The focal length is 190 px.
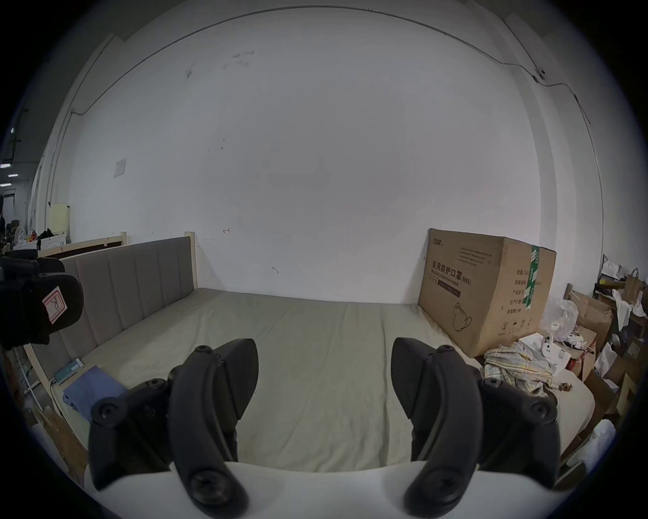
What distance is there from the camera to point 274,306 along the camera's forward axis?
989 mm

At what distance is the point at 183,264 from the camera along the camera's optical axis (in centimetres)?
97.3

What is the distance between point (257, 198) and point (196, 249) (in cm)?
55.1

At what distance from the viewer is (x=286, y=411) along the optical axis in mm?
379

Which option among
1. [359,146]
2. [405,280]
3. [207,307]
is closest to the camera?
[207,307]

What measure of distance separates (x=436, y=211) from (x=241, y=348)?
1258mm

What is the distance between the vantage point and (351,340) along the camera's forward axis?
0.730 meters

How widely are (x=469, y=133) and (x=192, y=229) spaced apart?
2.034m

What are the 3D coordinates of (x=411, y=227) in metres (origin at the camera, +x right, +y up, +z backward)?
(0.532, 0.195, -1.071)

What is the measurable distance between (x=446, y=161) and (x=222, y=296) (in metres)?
1.645

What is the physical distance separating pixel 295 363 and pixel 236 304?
1.846ft

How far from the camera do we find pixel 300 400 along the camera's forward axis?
418 mm

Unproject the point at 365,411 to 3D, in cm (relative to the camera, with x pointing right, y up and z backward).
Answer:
(10.7, -39.1, -38.7)

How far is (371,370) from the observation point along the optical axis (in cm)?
55.3

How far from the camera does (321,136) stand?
0.974 meters

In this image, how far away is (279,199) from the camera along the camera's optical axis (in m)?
1.052

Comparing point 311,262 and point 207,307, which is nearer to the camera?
point 207,307

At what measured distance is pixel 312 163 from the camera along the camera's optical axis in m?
1.010

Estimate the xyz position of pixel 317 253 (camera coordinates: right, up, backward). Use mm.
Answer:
(-37, 35, -1107)

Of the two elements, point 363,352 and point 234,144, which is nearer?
point 363,352

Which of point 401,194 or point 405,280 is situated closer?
point 401,194

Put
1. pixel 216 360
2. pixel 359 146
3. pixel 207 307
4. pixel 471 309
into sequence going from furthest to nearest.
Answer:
pixel 359 146 > pixel 207 307 > pixel 471 309 > pixel 216 360

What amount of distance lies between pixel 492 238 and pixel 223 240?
1.384 metres
